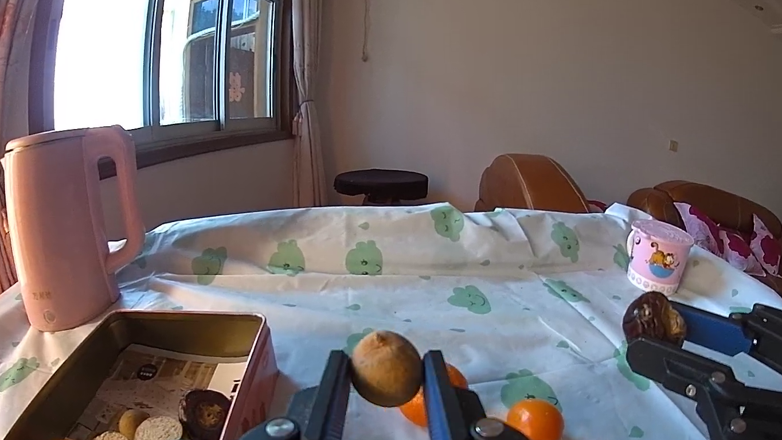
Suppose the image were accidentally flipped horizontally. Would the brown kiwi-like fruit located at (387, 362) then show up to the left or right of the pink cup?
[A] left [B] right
B

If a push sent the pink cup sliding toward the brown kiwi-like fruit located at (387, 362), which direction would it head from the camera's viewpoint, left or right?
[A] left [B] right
A

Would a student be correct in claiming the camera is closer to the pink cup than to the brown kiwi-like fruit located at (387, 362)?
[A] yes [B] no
B

